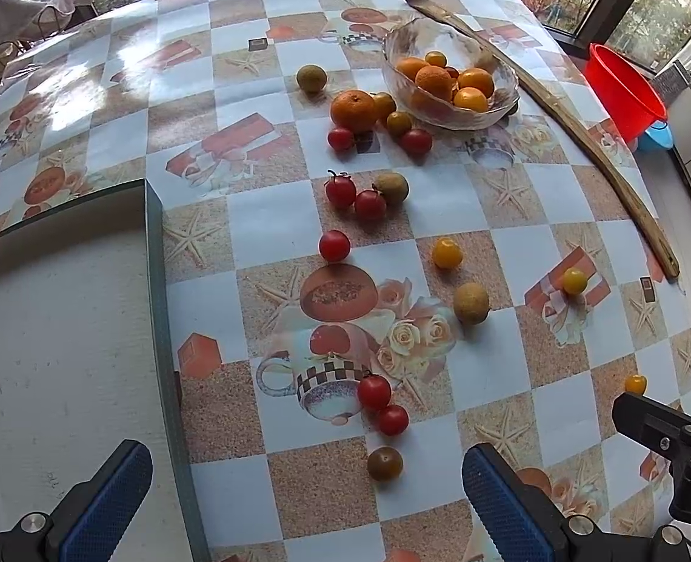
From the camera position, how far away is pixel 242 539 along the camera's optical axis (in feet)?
0.649

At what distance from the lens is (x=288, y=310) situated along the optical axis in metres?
0.250

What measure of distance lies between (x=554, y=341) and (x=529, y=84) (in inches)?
11.09

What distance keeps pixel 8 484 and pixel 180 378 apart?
0.647 feet

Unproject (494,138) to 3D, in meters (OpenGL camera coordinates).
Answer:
(0.143, 0.138, -0.319)

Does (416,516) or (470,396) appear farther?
(470,396)

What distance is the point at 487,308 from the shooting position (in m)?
0.242

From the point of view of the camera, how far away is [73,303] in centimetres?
23.3

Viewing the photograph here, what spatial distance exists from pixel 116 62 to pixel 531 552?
0.515 meters

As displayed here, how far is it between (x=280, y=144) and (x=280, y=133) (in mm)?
12

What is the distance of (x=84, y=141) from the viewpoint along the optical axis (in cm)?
28.6

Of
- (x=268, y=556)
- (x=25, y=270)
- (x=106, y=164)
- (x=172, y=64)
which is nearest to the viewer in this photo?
(x=268, y=556)

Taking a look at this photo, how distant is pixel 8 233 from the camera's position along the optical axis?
0.726ft

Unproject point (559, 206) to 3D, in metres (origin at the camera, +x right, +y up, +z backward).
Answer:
(0.199, 0.075, -0.303)

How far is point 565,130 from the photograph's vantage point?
1.110ft

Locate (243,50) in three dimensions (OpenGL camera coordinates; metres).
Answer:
(-0.097, 0.248, -0.332)

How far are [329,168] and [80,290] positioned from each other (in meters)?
0.218

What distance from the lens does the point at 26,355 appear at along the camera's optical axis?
215mm

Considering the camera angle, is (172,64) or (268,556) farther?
(172,64)

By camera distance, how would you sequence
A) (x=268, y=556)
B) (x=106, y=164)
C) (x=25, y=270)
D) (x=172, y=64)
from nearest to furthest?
(x=268, y=556) → (x=25, y=270) → (x=106, y=164) → (x=172, y=64)

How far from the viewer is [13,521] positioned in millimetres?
168

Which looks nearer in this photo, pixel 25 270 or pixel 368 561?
pixel 368 561

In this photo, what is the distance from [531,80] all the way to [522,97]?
0.031m
